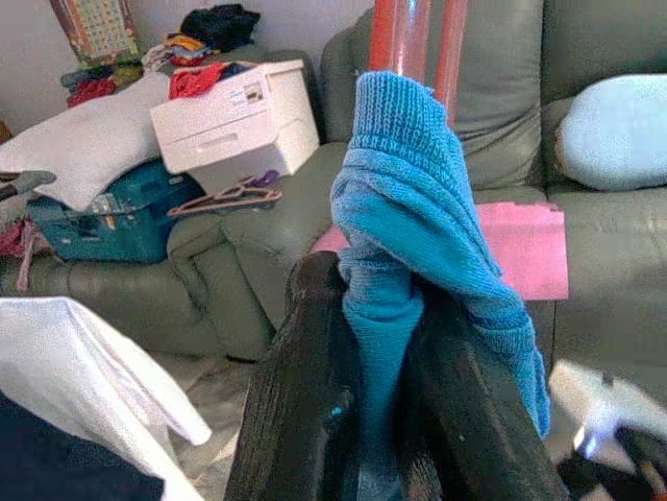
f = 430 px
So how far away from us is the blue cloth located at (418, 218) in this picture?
About 66 millimeters.
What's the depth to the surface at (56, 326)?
About 596 millimeters.
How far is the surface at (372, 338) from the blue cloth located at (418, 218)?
About 20 millimeters.
